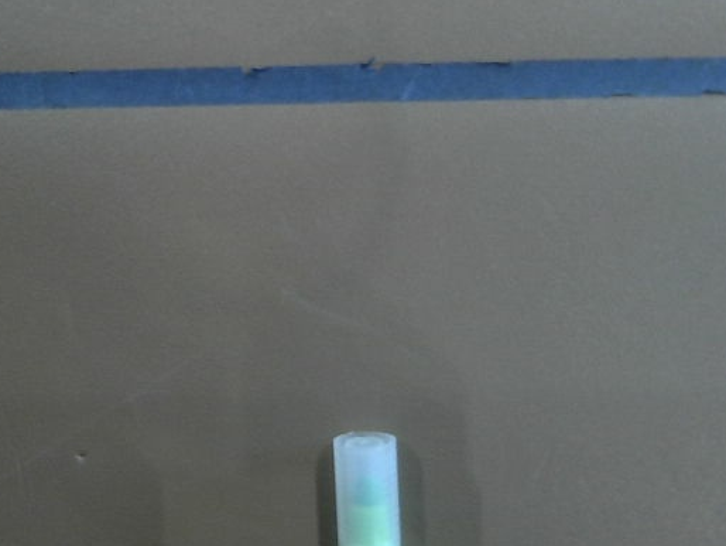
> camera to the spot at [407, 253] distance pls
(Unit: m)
Around 0.171 m.
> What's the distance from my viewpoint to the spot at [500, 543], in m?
0.173 m or so.
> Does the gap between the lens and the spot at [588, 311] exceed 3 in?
yes
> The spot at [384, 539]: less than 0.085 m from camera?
no
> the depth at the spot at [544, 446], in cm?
It's about 17.2 cm away.
